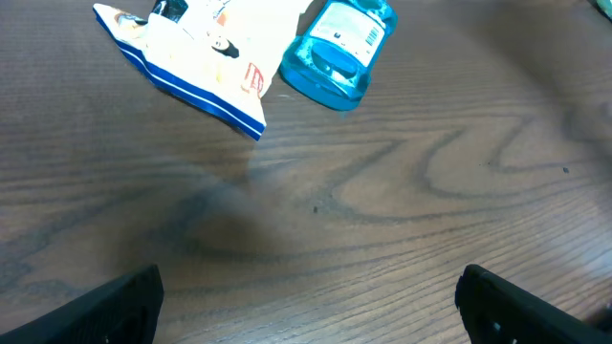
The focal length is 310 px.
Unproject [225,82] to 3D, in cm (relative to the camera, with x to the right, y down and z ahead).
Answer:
(-5.6, -6.0, 20.7)

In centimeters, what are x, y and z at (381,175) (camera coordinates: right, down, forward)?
(6.2, 0.2, 26.9)

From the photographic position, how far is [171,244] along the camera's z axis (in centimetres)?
20.0

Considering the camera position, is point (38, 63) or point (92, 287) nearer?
point (92, 287)

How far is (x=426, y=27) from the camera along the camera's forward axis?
36.9cm

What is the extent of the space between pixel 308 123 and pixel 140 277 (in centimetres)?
19.8

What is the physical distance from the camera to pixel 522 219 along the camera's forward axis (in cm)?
29.8

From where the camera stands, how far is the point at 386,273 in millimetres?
236

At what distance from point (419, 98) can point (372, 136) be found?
0.079 metres

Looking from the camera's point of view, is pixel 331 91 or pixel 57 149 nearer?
pixel 57 149

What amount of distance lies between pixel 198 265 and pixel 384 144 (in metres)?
0.184

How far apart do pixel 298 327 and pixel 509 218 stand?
0.738ft

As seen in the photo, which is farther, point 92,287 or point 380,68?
point 380,68

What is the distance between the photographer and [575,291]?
0.929 ft

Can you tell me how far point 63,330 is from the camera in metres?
0.062

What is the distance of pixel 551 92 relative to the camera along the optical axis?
0.395 m

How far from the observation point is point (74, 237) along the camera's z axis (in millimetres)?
185
